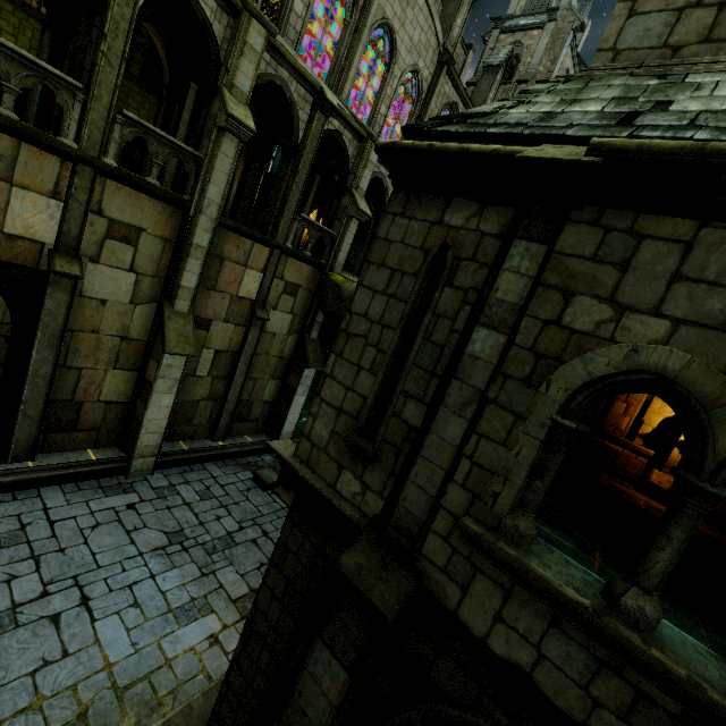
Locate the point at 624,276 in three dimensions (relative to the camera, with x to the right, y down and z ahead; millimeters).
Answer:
(2129, -706, 2955)

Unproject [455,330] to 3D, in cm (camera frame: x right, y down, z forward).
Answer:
(99, -35, 388)

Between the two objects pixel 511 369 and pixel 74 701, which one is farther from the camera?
pixel 74 701

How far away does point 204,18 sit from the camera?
9.62m

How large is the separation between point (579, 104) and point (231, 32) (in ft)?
35.5

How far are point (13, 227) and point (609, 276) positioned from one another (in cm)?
1155

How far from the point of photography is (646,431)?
12.1 meters

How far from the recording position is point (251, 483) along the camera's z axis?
13820mm

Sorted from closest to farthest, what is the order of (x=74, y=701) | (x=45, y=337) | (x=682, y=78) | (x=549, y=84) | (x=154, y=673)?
(x=682, y=78) → (x=549, y=84) → (x=74, y=701) → (x=154, y=673) → (x=45, y=337)

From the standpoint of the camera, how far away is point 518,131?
12.0 feet

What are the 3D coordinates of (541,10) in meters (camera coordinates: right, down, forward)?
(13.39, -26.40, 27.20)

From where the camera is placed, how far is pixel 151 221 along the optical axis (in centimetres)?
1025

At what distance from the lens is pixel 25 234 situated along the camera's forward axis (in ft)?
27.8

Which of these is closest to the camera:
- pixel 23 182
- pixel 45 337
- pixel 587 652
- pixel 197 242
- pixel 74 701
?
pixel 587 652

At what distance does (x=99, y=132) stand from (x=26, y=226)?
110 inches

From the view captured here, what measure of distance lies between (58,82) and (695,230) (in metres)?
11.6

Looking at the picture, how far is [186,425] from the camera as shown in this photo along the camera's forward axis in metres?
13.7

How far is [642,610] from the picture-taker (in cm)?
270

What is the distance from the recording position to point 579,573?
3.19m

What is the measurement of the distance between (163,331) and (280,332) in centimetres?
519

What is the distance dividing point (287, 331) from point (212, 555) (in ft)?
28.7

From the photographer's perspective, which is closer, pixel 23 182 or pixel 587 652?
pixel 587 652

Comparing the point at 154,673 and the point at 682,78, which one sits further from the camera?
the point at 154,673
